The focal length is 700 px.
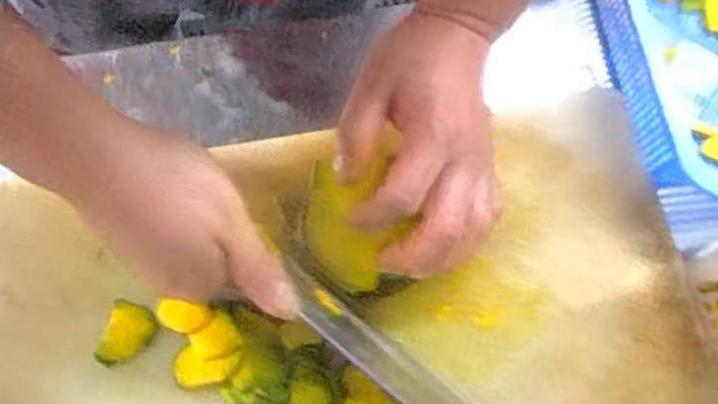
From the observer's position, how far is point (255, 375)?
1.408ft

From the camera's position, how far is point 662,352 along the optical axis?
0.49 meters

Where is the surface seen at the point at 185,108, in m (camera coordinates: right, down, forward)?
(-0.123, -0.066, 0.484)

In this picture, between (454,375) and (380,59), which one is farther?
(454,375)

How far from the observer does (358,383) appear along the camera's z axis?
43.8cm

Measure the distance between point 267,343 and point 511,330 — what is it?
0.16 metres

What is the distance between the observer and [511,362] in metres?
0.48

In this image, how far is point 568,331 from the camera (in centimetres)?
48.8

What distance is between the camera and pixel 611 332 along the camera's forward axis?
19.32 inches

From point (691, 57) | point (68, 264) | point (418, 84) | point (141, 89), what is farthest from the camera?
point (691, 57)

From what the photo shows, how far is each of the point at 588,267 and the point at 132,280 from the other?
29.8cm

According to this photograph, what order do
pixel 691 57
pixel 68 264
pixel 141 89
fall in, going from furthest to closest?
1. pixel 691 57
2. pixel 141 89
3. pixel 68 264

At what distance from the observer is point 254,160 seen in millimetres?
473

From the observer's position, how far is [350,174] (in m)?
0.40

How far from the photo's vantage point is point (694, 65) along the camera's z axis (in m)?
0.56

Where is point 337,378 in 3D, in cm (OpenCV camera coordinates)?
(-1.4, 10.7, 43.7)

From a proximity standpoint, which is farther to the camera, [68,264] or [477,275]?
[477,275]

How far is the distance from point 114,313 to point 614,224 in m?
0.33

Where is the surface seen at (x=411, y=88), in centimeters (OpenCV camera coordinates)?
(2.8, -6.2, 39.2)

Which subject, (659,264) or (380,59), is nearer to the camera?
(380,59)

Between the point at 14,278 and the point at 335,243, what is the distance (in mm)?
206

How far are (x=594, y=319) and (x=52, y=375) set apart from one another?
345mm

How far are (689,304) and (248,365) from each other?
29.3 centimetres
